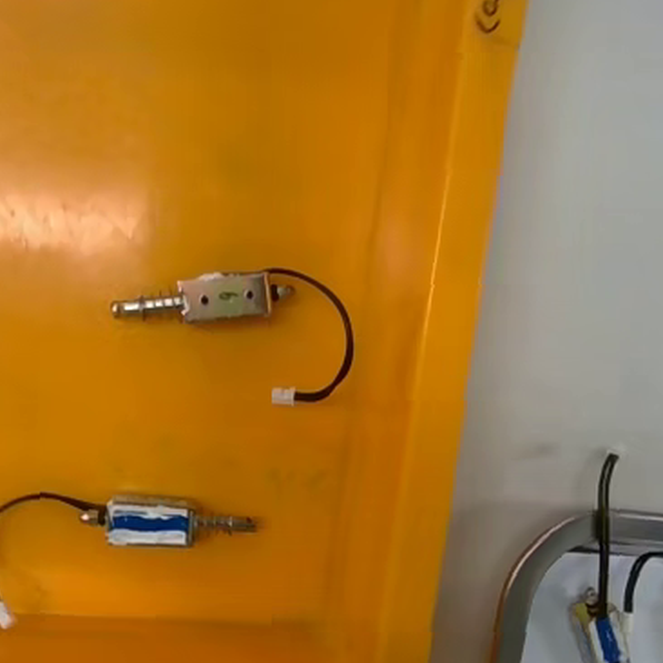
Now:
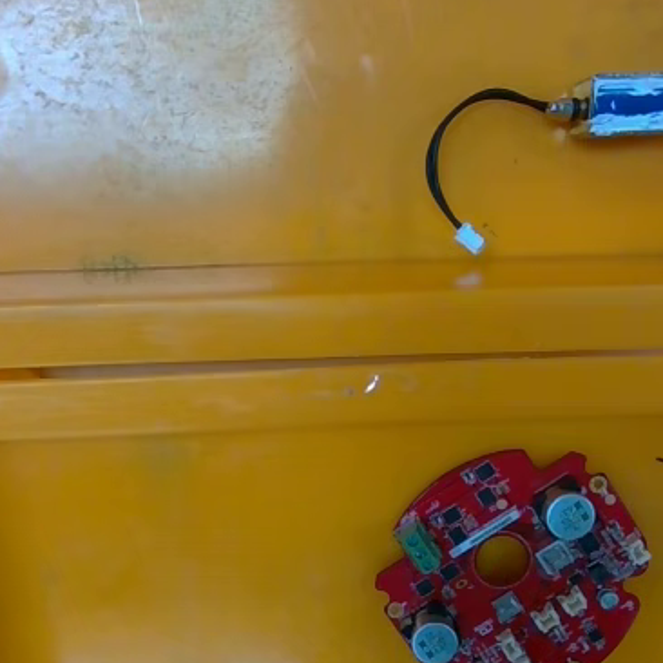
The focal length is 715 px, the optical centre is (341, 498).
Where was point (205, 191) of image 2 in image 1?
out of view
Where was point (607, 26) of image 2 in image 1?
[141, 453]
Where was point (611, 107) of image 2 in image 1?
[126, 525]
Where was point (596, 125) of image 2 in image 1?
[113, 538]
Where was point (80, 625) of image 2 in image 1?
out of view
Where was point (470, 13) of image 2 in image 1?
[24, 432]
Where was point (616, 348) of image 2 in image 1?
out of view
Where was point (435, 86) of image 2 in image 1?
out of view
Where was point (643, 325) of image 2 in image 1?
out of view
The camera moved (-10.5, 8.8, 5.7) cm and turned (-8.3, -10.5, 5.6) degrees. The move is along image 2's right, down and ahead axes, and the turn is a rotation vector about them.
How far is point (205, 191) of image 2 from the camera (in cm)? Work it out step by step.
In image 1: out of view, so can't triangulate
Depth by eye ≈ 21.7 cm
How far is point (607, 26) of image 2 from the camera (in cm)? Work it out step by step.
In image 1: (141, 453)
Lens distortion: too large to triangulate
Depth by eye ≈ 20.4 cm
